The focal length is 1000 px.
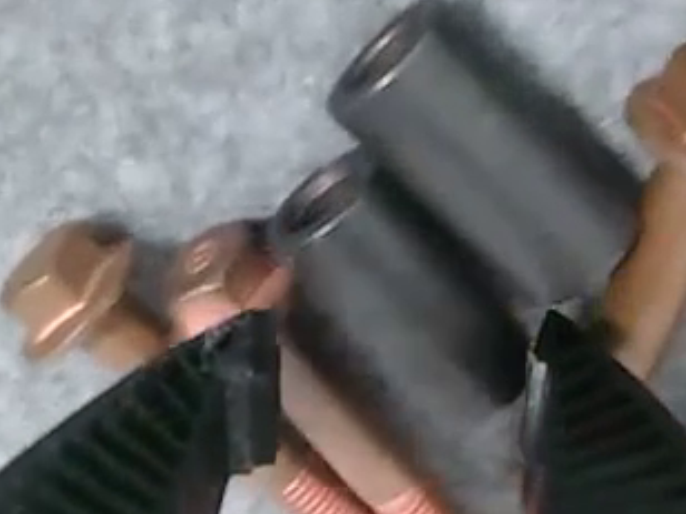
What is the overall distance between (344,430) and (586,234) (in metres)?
0.047

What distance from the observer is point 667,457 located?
10.1 cm

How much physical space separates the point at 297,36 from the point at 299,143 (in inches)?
0.57

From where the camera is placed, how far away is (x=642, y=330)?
4.82 inches

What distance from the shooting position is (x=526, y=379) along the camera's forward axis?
0.124 metres

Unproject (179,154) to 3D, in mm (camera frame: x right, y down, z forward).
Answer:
(-21, -13, 129)

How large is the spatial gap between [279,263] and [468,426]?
0.102ft

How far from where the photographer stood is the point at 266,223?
0.133 meters

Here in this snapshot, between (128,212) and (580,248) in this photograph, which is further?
(128,212)

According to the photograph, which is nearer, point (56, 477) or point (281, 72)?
point (56, 477)

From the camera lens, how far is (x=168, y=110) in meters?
0.126

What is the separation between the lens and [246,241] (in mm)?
128

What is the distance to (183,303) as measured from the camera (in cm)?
12.3

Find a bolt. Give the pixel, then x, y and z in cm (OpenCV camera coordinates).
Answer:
[357, 468], at (0.2, 2.9, 14.2)

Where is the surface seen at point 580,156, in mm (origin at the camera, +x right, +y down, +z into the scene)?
(27, -11, 112)

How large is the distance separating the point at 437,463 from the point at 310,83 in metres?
0.064

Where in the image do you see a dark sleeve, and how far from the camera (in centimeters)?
[384, 290], 11.6 centimeters

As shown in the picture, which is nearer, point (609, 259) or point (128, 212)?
point (609, 259)

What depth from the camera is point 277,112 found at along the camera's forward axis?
4.88 inches
